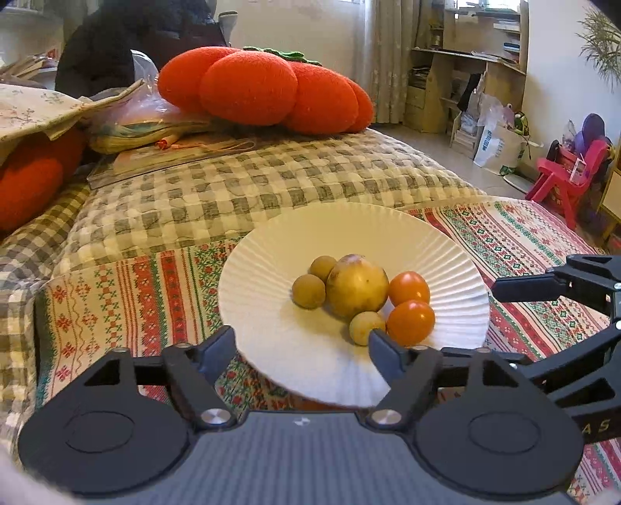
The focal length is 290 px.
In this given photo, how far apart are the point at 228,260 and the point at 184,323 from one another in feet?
0.24

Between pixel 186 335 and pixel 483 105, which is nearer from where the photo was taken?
pixel 186 335

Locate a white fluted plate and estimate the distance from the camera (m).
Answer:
(349, 230), 0.287 m

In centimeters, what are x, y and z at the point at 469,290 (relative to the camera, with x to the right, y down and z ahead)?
(14.0, 2.1, 21.2)

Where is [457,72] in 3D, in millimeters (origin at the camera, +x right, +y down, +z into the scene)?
(1240, -1543, 1678)

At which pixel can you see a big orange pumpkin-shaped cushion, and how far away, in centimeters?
[263, 89], 31.7 centimeters

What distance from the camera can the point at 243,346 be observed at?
0.570 ft

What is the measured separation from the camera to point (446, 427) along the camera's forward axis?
5.1 cm

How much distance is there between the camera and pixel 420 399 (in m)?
0.07

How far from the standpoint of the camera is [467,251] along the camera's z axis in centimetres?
31.2

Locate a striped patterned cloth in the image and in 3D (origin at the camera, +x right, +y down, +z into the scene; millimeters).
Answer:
(117, 288), at (-179, 22, 238)

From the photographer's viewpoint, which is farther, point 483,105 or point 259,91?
point 483,105

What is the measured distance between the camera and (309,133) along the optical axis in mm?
400

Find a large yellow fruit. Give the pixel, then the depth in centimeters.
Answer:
(357, 286), 21.0 centimeters

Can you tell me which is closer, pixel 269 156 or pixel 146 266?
pixel 146 266

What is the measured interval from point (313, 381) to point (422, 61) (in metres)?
2.56

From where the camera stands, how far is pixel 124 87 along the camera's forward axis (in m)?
0.64

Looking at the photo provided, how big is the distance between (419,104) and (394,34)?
614 mm

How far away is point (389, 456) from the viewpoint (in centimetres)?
4.8

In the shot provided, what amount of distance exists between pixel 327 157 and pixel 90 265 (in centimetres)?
29.9

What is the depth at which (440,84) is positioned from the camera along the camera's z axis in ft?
5.85

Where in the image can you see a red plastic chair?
(563,183)

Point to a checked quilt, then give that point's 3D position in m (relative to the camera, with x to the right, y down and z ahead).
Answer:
(233, 186), at (-0.073, -0.084, 0.294)
